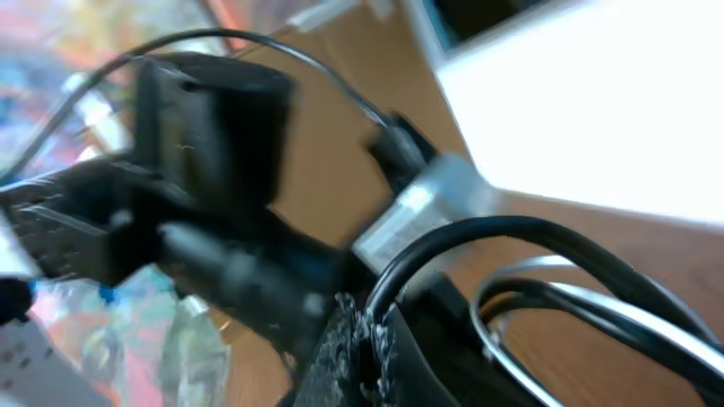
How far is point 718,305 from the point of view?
1.351 feet

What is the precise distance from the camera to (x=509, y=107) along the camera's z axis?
788mm

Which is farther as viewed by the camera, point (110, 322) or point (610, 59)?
point (110, 322)

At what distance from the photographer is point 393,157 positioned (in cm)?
15.0

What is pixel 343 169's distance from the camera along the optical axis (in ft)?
3.098

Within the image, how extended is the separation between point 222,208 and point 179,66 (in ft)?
0.205

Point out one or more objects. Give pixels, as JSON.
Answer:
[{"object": "black cable", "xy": [453, 242]}]

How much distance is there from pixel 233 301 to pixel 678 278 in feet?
1.833

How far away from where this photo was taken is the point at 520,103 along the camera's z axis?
0.750m

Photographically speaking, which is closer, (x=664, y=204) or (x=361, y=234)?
(x=361, y=234)

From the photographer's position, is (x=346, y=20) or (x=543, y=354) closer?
(x=543, y=354)

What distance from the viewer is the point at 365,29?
2.996 feet

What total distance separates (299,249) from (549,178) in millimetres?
752

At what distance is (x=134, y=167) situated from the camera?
172 mm

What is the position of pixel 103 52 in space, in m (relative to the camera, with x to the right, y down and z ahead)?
(-0.552, -0.322, 0.787)

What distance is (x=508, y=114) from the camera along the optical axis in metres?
0.803

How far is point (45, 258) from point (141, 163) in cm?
7.5

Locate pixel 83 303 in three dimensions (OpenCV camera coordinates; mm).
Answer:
(-643, 239, 849)
